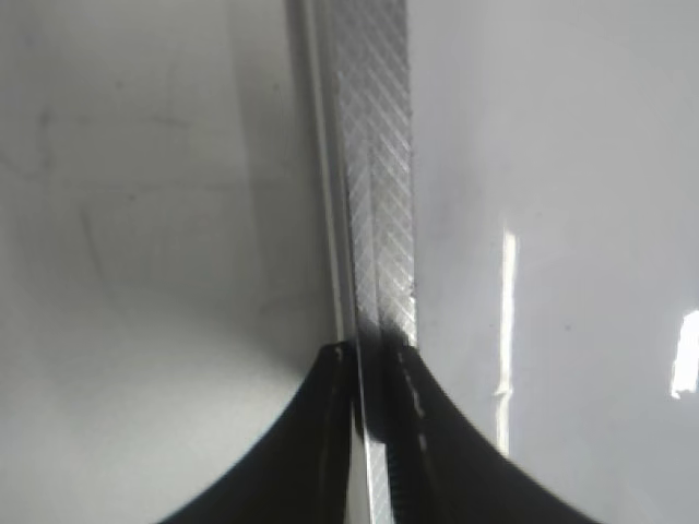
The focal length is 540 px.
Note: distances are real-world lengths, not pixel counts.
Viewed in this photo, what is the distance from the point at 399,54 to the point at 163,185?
49 millimetres

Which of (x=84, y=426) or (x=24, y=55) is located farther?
(x=84, y=426)

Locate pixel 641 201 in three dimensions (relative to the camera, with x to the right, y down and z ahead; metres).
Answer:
(0.073, -0.011, 0.135)

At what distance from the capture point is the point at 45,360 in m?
0.101

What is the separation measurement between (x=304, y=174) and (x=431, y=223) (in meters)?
0.031

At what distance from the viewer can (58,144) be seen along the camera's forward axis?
90 millimetres

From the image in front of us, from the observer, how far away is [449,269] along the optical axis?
0.400 feet

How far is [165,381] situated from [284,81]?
0.211 feet

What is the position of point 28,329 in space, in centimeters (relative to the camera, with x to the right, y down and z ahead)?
(-5.8, 1.5, 9.8)

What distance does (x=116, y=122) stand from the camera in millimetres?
92

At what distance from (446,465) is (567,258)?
76 millimetres

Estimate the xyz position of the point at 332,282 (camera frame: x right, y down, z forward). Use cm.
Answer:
(-0.4, 0.8, 11.5)

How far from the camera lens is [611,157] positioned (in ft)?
0.419

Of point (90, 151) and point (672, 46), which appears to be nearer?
point (90, 151)

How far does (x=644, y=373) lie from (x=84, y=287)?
0.147m

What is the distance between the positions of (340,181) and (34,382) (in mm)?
69

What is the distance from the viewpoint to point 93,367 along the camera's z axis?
105mm

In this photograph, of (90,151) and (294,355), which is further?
(294,355)

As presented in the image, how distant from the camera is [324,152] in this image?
10.5cm

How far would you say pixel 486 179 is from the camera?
118mm

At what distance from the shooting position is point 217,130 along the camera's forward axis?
9.8 cm
